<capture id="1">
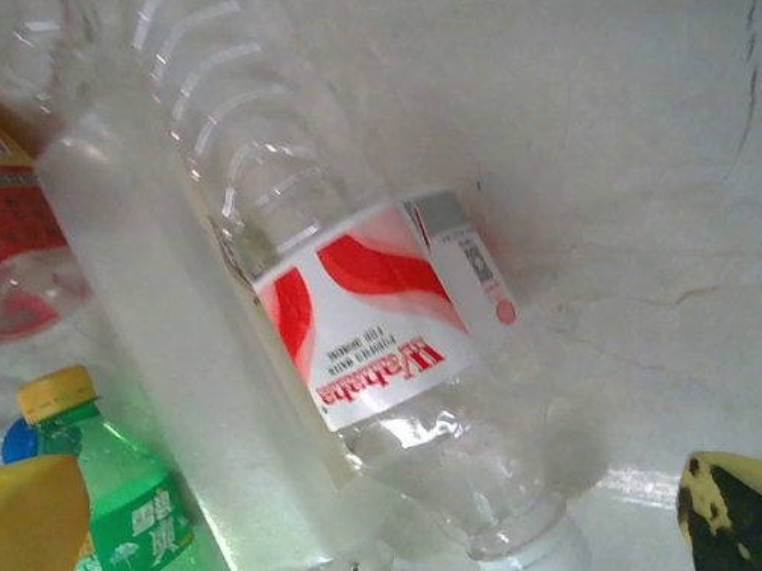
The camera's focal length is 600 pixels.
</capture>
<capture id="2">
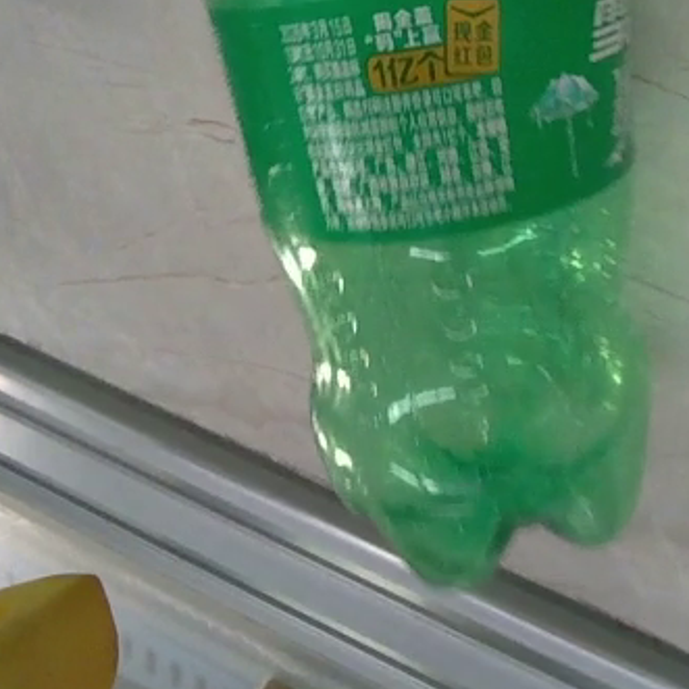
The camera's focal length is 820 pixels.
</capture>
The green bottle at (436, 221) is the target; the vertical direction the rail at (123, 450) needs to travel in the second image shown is up.
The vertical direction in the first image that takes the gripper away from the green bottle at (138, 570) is up.
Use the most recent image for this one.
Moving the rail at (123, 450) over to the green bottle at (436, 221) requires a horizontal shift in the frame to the right.
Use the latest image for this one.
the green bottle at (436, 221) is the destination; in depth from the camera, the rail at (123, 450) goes closer
